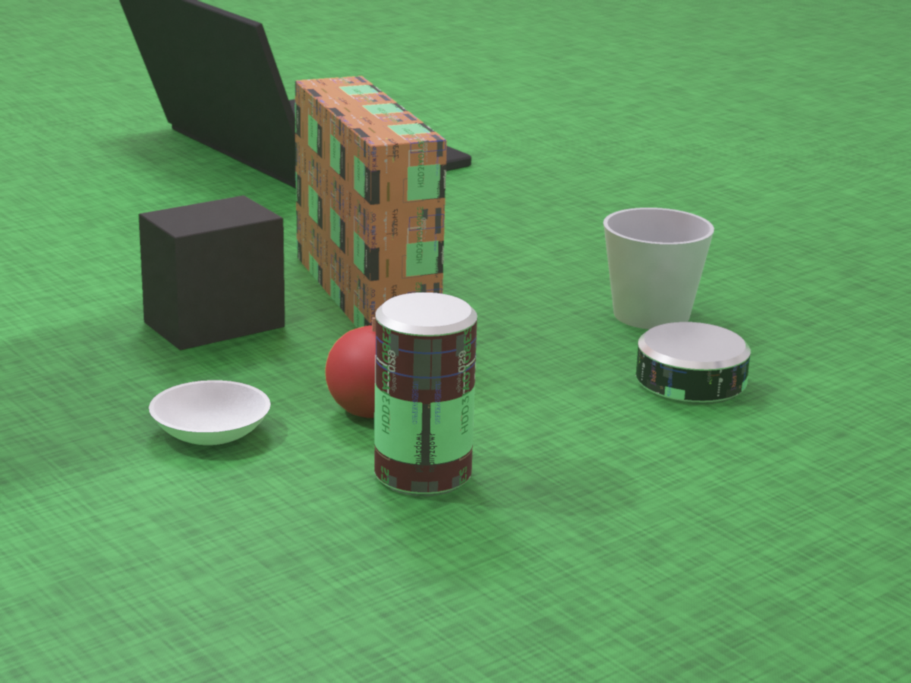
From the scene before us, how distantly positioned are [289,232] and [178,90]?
318 millimetres

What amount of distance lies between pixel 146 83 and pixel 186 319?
33.23 inches

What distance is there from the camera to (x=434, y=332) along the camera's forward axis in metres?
1.046

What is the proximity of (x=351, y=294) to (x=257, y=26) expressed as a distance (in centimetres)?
33.8

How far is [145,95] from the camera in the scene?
2007 millimetres

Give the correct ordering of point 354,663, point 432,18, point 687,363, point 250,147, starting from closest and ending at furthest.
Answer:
1. point 354,663
2. point 687,363
3. point 250,147
4. point 432,18

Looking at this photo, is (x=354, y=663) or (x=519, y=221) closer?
(x=354, y=663)

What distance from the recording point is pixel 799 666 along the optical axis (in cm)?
92.4

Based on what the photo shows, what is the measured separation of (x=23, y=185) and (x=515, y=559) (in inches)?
33.79

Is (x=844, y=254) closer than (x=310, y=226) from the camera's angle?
No

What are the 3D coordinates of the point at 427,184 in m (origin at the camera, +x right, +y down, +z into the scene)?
(-0.022, -0.123, 1.293)

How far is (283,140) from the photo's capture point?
1.646 m

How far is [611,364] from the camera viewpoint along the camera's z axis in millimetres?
1302

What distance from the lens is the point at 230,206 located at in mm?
1339

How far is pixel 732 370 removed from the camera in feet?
4.040

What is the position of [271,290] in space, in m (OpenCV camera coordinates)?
(-0.148, -0.041, 1.333)

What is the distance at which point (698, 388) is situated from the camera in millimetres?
1229
